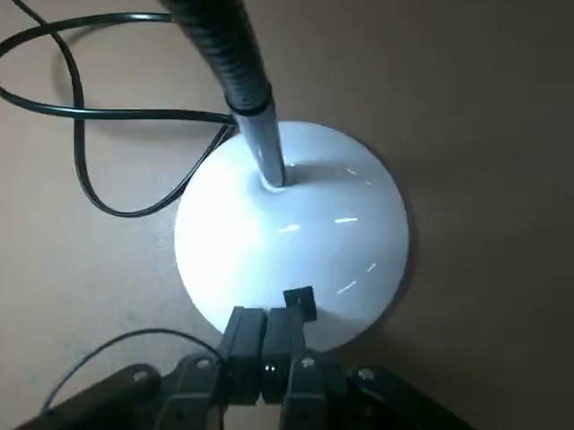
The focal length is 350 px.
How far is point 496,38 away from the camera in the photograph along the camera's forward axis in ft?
0.712

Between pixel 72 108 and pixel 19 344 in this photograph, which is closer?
pixel 72 108

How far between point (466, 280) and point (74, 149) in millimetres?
260

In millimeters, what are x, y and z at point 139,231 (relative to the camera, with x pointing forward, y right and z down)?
(219, -95, 8)

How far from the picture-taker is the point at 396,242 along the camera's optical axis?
0.203 meters

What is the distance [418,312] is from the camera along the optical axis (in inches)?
8.18

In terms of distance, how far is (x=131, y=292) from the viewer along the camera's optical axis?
21.7cm

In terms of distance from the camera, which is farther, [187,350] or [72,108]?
[187,350]

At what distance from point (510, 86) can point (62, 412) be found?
26.6 cm

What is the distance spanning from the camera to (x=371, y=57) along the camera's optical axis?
8.66 inches

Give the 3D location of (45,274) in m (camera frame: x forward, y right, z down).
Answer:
(0.220, -0.157, 0.036)

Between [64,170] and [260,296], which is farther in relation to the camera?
[64,170]

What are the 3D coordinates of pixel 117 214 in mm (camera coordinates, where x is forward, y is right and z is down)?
(220, -109, -3)

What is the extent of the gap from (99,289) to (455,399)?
0.228m

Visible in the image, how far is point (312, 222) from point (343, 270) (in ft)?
0.110

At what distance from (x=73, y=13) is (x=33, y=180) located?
0.115 m

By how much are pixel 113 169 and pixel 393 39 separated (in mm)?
198

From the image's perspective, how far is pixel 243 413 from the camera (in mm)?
208

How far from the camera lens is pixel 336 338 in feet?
0.661

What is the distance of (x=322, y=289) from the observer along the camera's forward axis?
20.2cm

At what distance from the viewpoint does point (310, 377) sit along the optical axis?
0.304 ft
